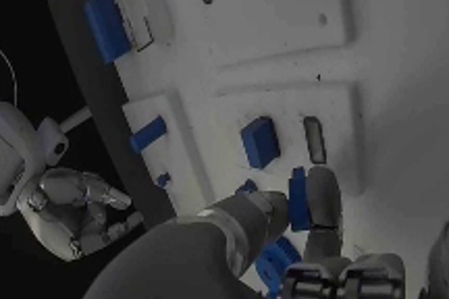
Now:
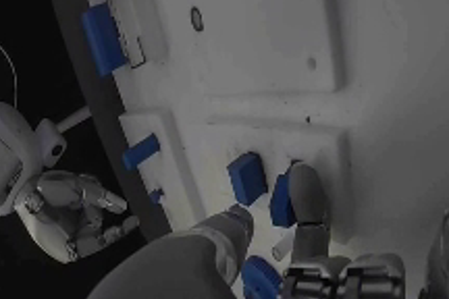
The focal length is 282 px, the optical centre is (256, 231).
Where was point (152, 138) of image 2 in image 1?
[158, 120]
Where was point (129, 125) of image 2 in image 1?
[134, 113]
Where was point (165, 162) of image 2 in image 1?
[171, 144]
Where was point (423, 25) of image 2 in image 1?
out of view
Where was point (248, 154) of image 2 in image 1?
[260, 119]
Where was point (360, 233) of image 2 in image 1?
[372, 188]
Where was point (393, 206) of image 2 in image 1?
[405, 152]
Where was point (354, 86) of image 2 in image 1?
[363, 38]
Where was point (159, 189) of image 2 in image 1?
[165, 174]
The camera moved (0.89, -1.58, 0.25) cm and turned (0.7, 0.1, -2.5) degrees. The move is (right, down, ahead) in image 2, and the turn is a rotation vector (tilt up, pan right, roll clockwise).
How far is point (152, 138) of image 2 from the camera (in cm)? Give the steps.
In image 1: (158, 120)
Lens distortion: too large to triangulate
Depth by eye ≈ 25.6 cm
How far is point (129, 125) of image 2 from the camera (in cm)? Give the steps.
In image 1: (134, 113)
Lens distortion: too large to triangulate
Depth by eye ≈ 30.9 cm
